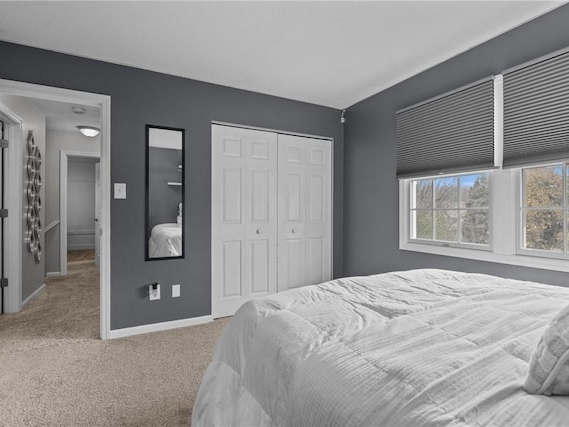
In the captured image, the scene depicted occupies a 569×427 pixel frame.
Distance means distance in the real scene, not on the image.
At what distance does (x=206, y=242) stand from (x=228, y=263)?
343 mm

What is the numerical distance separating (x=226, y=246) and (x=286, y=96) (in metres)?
1.85

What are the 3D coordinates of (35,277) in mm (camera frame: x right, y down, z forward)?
(-3280, 844, 4330)

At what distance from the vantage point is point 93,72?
2.87 m

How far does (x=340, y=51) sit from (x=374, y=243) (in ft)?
6.59

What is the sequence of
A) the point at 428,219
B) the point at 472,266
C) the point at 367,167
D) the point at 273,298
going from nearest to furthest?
the point at 273,298 → the point at 472,266 → the point at 428,219 → the point at 367,167

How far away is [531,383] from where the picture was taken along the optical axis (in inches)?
26.0

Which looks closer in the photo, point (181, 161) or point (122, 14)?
point (122, 14)

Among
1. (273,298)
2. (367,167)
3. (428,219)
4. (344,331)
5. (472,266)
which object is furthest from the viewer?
(367,167)

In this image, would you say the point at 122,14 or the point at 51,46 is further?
the point at 51,46

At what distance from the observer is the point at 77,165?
329 inches

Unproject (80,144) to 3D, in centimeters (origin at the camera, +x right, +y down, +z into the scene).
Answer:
(-359, -121, 576)

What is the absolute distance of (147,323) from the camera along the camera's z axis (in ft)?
10.00

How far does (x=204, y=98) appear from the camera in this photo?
131 inches

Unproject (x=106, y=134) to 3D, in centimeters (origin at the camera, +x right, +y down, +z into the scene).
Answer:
(-158, -70, 290)

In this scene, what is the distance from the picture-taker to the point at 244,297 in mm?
3537

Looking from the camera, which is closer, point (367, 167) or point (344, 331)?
point (344, 331)

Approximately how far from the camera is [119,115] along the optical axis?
116 inches

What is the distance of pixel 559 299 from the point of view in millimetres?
1309

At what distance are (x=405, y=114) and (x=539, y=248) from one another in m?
1.65

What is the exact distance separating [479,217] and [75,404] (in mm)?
3121

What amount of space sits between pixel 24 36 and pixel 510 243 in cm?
402

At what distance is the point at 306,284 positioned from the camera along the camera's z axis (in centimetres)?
395
